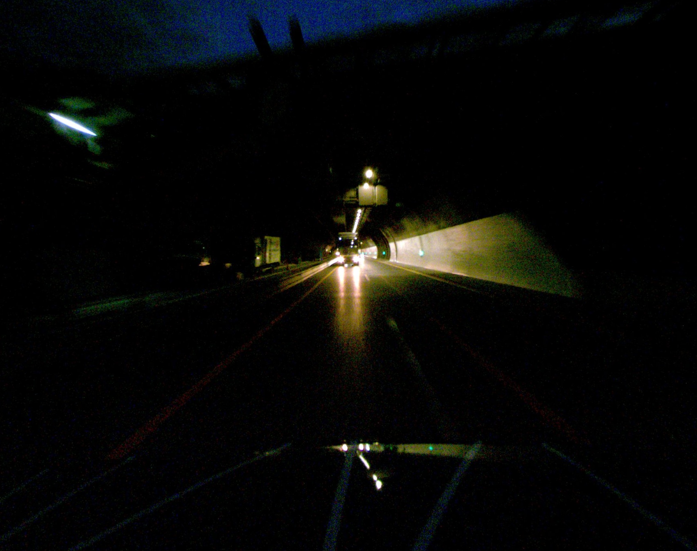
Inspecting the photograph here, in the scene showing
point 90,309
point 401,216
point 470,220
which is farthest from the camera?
point 401,216

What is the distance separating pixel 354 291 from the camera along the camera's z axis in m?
15.5

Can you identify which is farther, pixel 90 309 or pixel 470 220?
pixel 470 220

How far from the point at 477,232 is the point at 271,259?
1751 centimetres

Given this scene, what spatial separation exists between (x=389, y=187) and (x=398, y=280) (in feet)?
35.4

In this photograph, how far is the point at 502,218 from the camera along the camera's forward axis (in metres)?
15.3

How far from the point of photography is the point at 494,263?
17.0m

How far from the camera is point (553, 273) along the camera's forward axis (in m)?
11.8

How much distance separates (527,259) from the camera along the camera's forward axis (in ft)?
44.9

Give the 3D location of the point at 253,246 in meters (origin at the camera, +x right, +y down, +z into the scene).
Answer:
(-6.84, -2.05, 26.81)

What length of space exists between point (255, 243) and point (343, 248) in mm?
18349

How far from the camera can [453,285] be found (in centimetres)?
1691

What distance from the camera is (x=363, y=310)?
1079cm

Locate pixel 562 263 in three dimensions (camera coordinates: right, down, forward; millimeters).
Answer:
(6568, -368, 11280)

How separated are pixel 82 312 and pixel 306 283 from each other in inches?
412

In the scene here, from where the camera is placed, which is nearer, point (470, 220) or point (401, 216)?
point (470, 220)

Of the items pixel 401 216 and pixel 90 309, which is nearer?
pixel 90 309

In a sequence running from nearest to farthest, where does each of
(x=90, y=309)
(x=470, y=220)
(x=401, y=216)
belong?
(x=90, y=309) → (x=470, y=220) → (x=401, y=216)

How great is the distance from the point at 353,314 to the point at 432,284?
8.66 meters

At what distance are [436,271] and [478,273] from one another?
8300 millimetres

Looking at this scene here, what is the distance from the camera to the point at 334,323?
8790 millimetres

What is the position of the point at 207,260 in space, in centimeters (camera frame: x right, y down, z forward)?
(-698, -75, 1843)

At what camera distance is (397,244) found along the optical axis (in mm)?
53148
